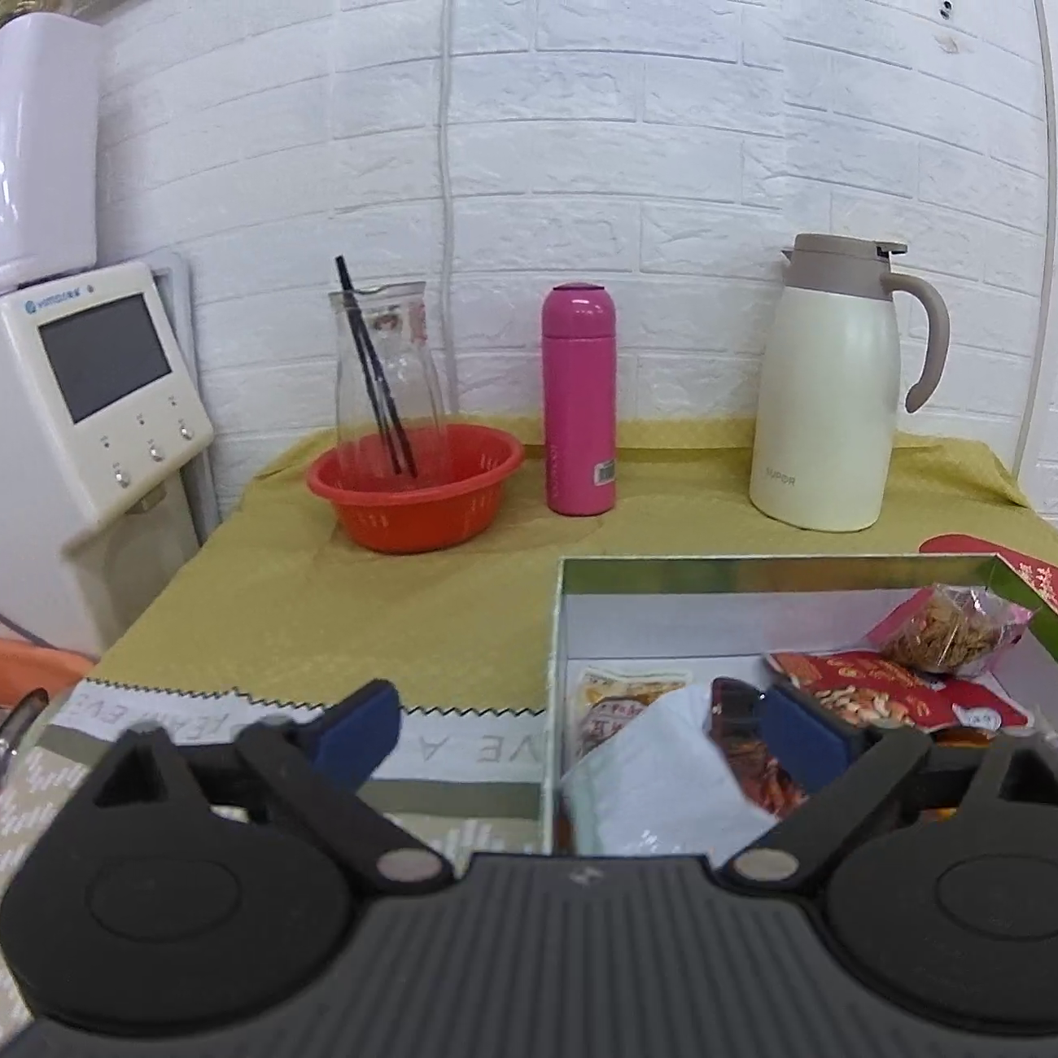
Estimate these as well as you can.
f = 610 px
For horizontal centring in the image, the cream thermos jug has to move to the left.
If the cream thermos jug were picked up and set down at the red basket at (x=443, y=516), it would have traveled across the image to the left.
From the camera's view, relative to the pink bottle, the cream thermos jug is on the right.
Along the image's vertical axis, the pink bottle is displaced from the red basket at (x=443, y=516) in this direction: up.
